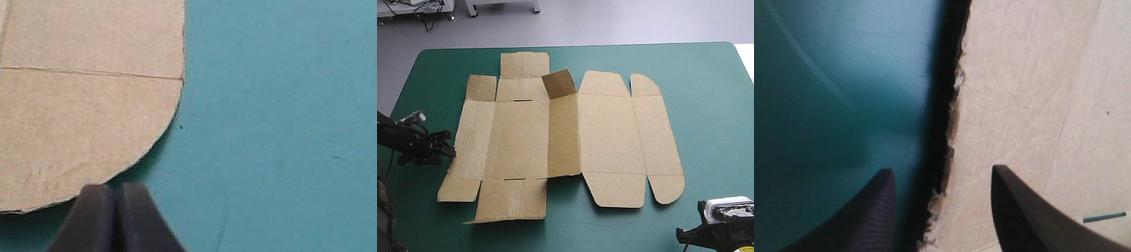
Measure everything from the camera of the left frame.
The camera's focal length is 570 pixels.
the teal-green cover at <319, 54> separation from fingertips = 20.0 centimeters.
